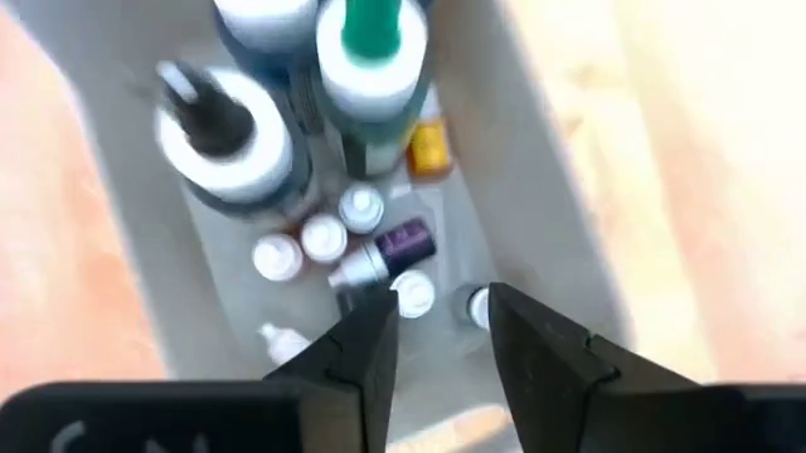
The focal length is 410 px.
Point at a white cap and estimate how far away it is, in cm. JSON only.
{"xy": [412, 285], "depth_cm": 16.9}
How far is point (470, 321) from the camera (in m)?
0.193
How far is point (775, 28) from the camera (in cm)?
23.2
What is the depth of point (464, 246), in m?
0.197
